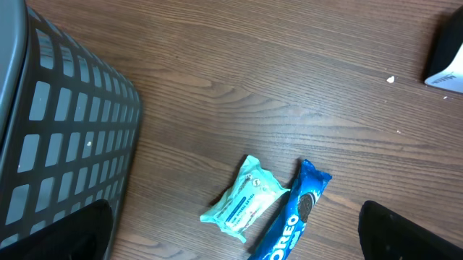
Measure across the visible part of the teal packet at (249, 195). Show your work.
True size ~ 11.6 cm
Endpoints: (222, 231), (269, 171)
Size in the image = sqrt((269 - 222)**2 + (231 - 171)**2) = 76 px
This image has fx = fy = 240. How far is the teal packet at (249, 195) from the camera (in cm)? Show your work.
Depth = focal length * true size / size in the image = 240 * 11.6 / 76 = 36.6 cm
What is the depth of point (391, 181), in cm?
38.2
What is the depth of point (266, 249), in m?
0.354
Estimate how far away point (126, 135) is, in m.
0.327
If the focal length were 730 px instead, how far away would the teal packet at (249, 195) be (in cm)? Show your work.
Depth = focal length * true size / size in the image = 730 * 11.6 / 76 = 111.4 cm
